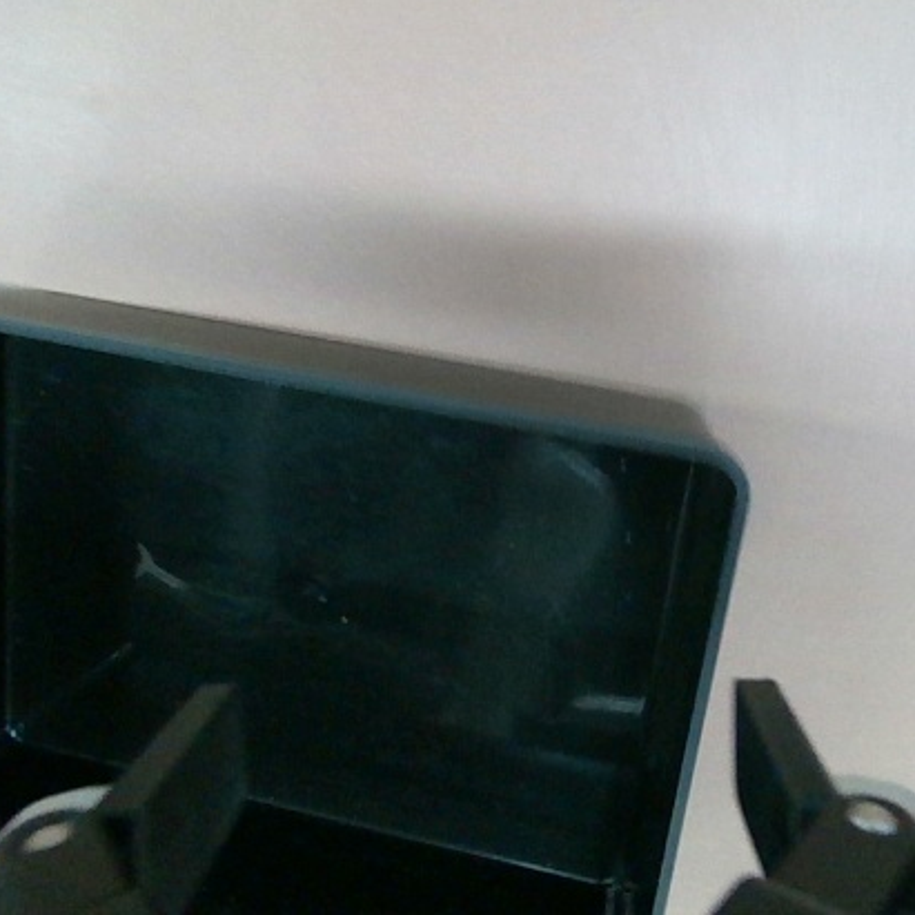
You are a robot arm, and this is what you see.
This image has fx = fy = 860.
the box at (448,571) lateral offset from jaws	left by 2.9 centimeters
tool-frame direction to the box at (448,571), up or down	down
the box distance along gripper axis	20.3 centimeters
